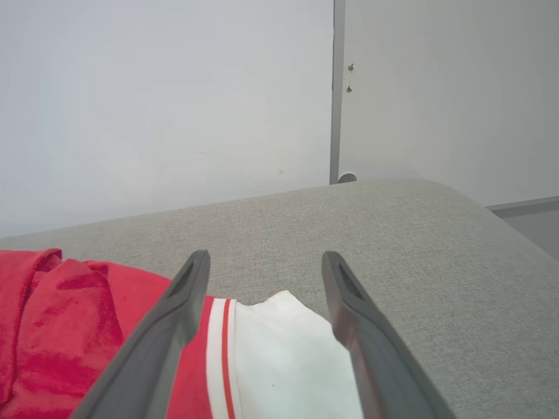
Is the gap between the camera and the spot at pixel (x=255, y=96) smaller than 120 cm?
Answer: yes
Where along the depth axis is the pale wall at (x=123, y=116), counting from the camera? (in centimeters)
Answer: 47.9 cm
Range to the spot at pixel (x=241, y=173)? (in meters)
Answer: 0.568 m
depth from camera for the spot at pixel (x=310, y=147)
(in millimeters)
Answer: 571 mm
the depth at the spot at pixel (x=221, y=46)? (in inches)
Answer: 18.1 in
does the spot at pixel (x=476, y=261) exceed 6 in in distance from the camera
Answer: yes
